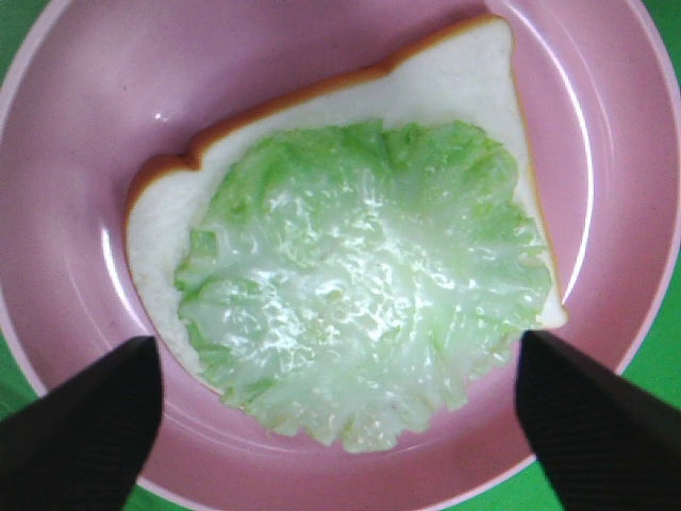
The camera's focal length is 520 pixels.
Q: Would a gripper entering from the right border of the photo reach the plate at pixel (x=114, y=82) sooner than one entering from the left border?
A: No
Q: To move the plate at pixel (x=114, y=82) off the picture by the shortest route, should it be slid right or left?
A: Left
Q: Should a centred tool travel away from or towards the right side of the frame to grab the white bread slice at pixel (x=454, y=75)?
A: Towards
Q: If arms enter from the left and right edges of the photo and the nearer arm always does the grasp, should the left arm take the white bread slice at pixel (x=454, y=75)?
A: No
